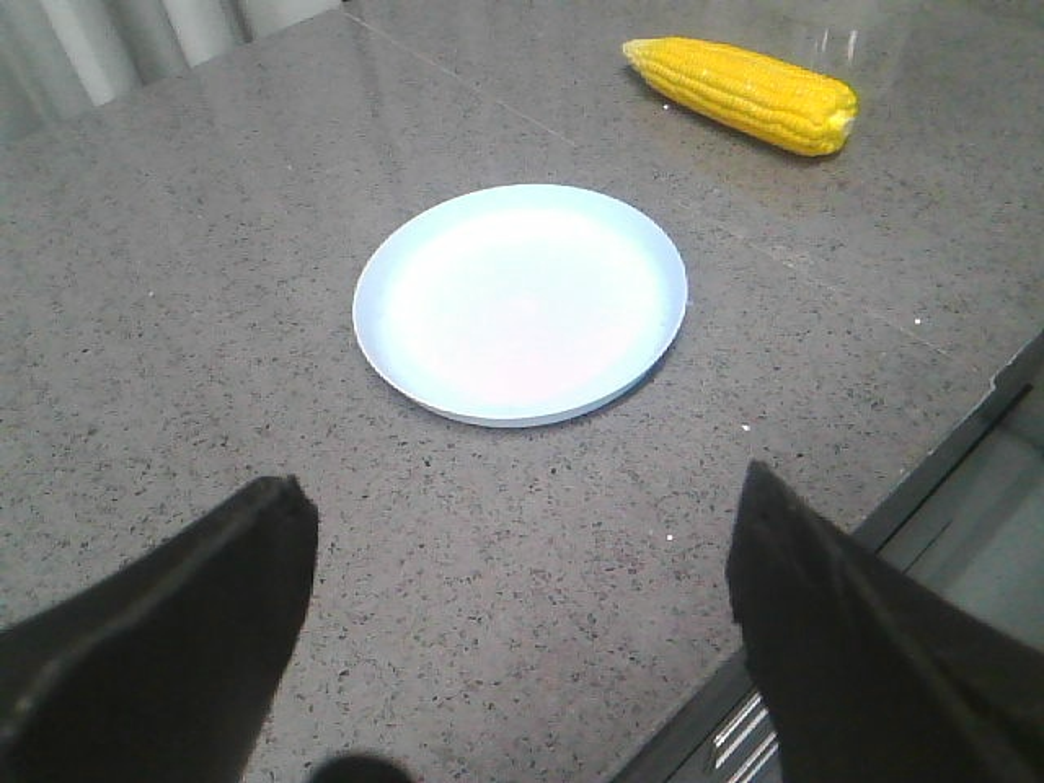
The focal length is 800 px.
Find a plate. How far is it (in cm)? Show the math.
Location: (516, 305)
Endpoints: (353, 305), (684, 305)
Apparent size = 684 - 353 = 331 px
Actual size: about 18.0 cm
Distance = focal length * actual size / apparent size = 800 * 18.0 / 331 = 43.5 cm
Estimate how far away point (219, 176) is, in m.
0.57
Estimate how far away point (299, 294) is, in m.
0.48
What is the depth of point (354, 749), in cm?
30.4
